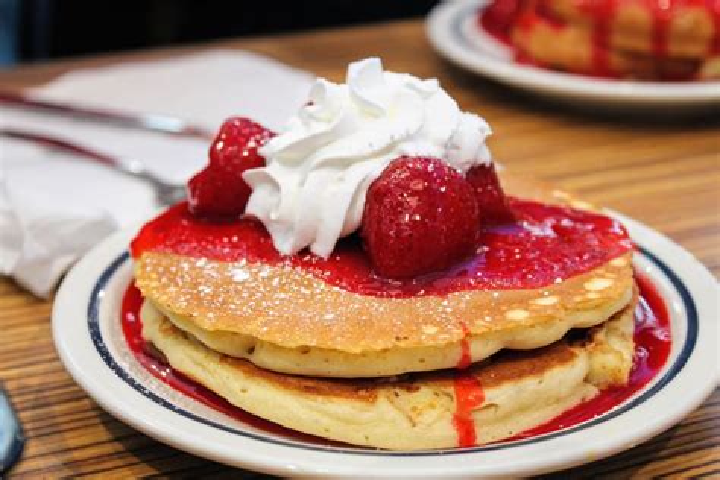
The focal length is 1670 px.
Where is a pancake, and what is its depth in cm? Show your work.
Pixel: (372, 324)
Opposite edges: (154, 306), (628, 301)
Apparent size = sqrt((628 - 154)**2 + (306 - 301)**2) = 474 px
Real size ~ 12.1 cm
Depth = focal length * real size / apparent size = 1670 * 12.1 / 474 = 42.6 cm
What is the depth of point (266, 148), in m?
0.474
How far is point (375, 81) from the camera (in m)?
0.485
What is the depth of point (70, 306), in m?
0.480
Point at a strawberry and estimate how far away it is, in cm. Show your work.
Pixel: (420, 217)
Opposite edges: (378, 272), (454, 170)
Apparent size = sqrt((454 - 378)**2 + (272 - 170)**2) = 127 px
Real size ~ 3.3 cm
Depth = focal length * real size / apparent size = 1670 * 3.3 / 127 = 43.4 cm
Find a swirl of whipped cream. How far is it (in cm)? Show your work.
Pixel: (353, 152)
Opposite edges: (246, 213), (447, 94)
Apparent size = sqrt((447 - 246)**2 + (213 - 94)**2) = 234 px
Real size ~ 6.5 cm
Depth = focal length * real size / apparent size = 1670 * 6.5 / 234 = 46.4 cm
